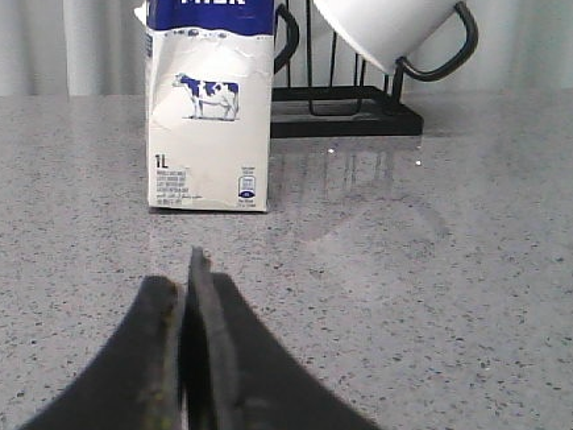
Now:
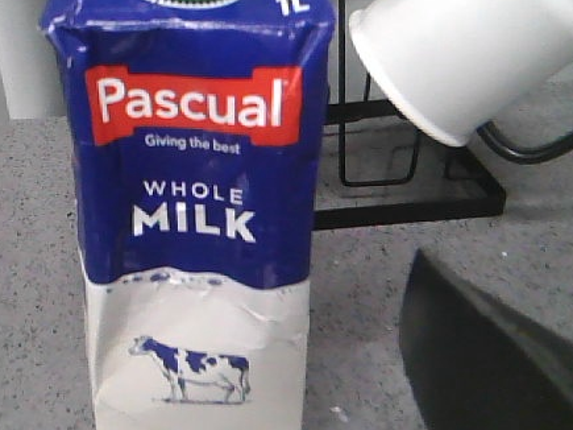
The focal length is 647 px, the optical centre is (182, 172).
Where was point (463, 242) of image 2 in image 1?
[390, 143]
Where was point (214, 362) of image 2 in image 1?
[219, 87]
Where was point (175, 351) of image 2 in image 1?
[198, 82]
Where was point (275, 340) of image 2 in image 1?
[254, 72]
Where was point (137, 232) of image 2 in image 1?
[183, 2]
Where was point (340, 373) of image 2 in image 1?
[299, 182]
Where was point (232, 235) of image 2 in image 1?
[232, 2]
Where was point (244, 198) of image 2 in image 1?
out of view
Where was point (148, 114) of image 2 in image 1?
out of view
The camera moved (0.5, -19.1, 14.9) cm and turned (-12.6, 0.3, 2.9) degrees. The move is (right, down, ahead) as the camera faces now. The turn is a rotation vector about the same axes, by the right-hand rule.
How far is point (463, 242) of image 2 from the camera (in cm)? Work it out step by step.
In image 1: (390, 143)
Lens distortion: small
Without the rotation = (390, 143) rotated by (12.6, -0.3, -2.9) degrees = (388, -14)
Parallax in y = -14 - 242 = -256 px
Pixels from centre = -14 - 172 = -186 px
Depth = (focal length * move down - pixels from centre * move ahead) / parallax = (647 * (-19.1) - (-186) * 14.9) / (-256) = (-12357.7 - (-2771.4)) / (-256) = -9586.3 / (-256) = 37.4 cm
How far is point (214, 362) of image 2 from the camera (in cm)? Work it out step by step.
In image 1: (219, 87)
Lens distortion: small
Without the rotation = (219, 87) rotated by (12.6, -0.3, -2.9) degrees = (209, -66)
Parallax in y = -66 - 362 = -428 px
Pixels from centre = -66 - 172 = -238 px
Depth = (focal length * move down - pixels from centre * move ahead) / parallax = (647 * (-19.1) - (-238) * 14.9) / (-428) = (-12357.7 - (-3546.2)) / (-428) = -8811.5 / (-428) = 20.6 cm
